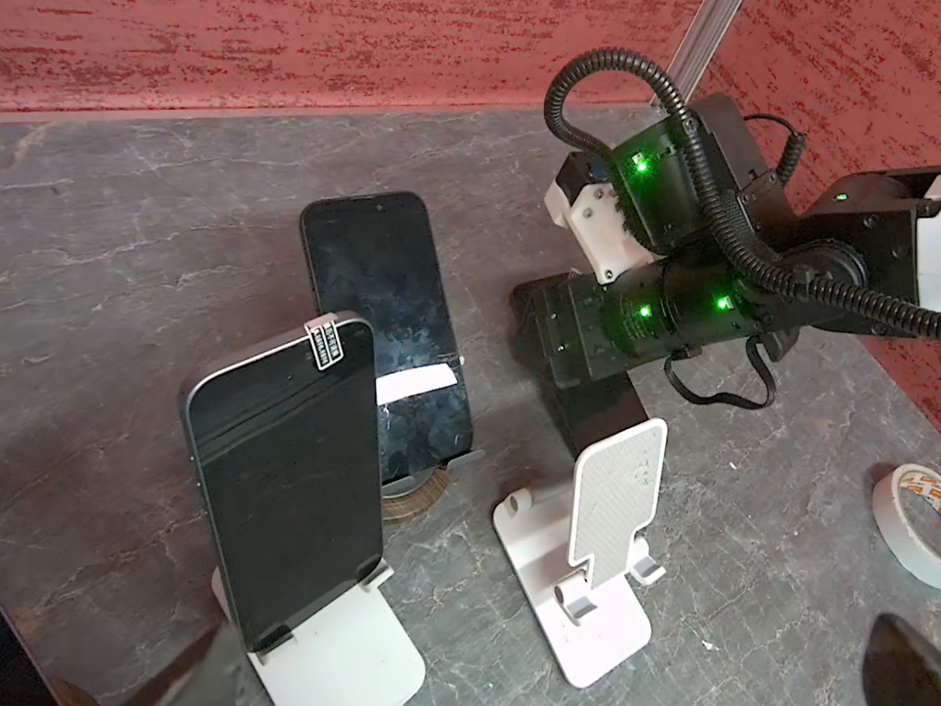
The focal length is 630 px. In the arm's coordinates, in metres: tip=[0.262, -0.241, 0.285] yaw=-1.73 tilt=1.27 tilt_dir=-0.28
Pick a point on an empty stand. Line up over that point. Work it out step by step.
Empty stand: pixel (601, 545)
Going straight down, the gripper lands: below the picture
Gap right in the picture ≈ 0.111 m
Gap up in the picture ≈ 0.124 m
Picture right, in the arm's axes = (cos(yaw), sin(yaw)) = (cos(-1.73), sin(-1.73)) = (-0.159, -0.987)
Picture up, in the arm's axes = (-sin(yaw), cos(yaw)) = (0.987, -0.159)
Move = gap right × picture right + gap up × picture up = 0.111 × (-0.159, -0.987) + 0.124 × (0.987, -0.159) = (0.105, -0.129) m
Goal = tip + move = (0.262, -0.241) + (0.105, -0.129) = (0.367, -0.370) m
Length of the move = √(0.105² + (-0.129)²) = 0.166 m
Lined up before the move (within 0.02 m)? 0.166 ≥ 0.02, so no
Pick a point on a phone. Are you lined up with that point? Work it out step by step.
Phone: pixel (591, 410)
Going straight down, the gripper lands: below the picture
Gap right in the picture ≈ 0.137 m
Gap up in the picture ≈ 0.253 m
Picture right, in the arm's axes = (cos(yaw), sin(yaw)) = (cos(-1.73), sin(-1.73)) = (-0.159, -0.987)
Picture up, in the arm's axes = (-sin(yaw), cos(yaw)) = (0.987, -0.159)
Move = gap right × picture right + gap up × picture up = 0.137 × (-0.159, -0.987) + 0.253 × (0.987, -0.159) = (0.228, -0.175) m
Goal = tip + move = (0.262, -0.241) + (0.228, -0.175) = (0.490, -0.416) m
Length of the move = √(0.228² + (-0.175)²) = 0.287 m
Lined up (within 0.02 m)? 0.287 ≥ 0.02, so no
